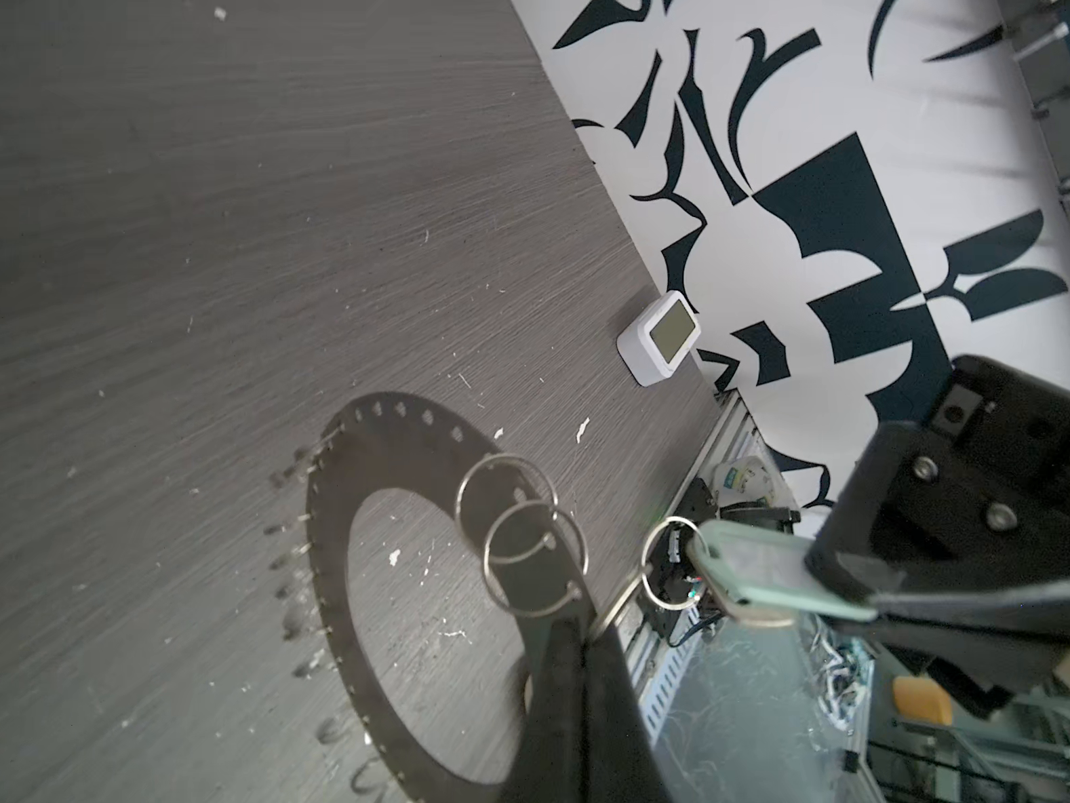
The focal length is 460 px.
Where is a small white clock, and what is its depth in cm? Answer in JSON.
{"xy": [654, 343], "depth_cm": 58.2}
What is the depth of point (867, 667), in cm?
80.4
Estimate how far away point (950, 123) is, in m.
0.498
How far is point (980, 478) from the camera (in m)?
0.137
